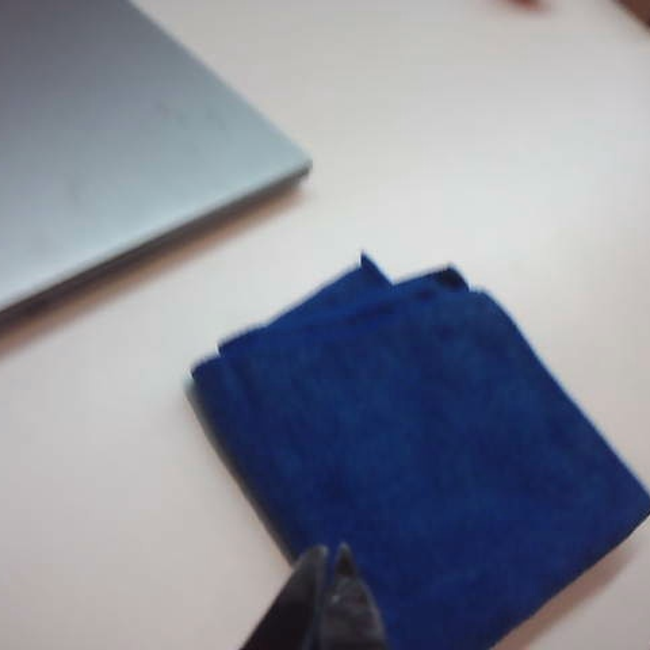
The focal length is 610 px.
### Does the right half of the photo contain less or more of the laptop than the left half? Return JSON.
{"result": "less"}

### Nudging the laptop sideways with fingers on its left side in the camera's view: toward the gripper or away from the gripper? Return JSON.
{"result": "toward the gripper"}

